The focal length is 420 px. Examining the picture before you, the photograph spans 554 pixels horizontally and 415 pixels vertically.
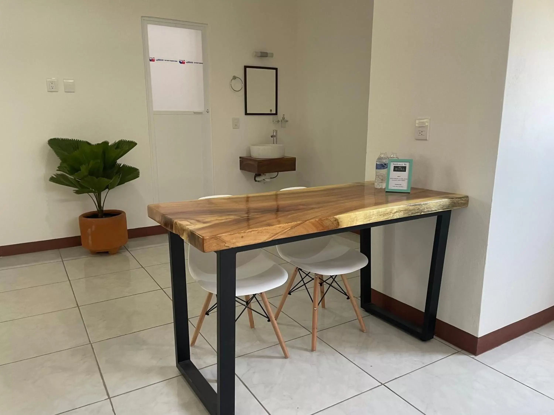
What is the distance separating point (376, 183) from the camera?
2.18m

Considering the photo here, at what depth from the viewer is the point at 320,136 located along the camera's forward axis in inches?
178

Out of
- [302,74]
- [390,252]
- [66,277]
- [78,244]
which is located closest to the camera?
[390,252]

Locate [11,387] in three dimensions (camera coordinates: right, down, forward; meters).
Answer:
(-1.15, 0.78, 1.80)

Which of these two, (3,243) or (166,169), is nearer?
(3,243)

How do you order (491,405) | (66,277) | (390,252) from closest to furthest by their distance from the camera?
(491,405)
(390,252)
(66,277)

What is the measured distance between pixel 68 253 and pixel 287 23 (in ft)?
10.7

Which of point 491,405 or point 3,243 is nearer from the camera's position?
point 491,405

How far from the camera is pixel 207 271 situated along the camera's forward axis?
1.93 metres

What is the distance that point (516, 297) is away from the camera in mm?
2121

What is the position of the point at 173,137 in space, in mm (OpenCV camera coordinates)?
(-1040, -705, 4203)

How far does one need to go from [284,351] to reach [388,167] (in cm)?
104

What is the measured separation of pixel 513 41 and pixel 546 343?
1492mm

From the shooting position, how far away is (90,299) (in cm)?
270

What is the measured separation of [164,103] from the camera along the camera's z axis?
4.15 meters

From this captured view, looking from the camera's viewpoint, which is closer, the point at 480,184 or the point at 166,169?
the point at 480,184

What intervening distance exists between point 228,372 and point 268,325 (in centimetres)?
89

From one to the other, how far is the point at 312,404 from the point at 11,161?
126 inches

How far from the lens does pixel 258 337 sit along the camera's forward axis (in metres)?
2.22

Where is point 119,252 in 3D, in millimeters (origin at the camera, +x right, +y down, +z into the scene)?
(-1392, 396, 3689)

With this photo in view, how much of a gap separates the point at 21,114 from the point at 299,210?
2.97 metres

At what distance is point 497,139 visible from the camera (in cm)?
182

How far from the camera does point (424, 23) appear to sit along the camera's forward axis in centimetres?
205
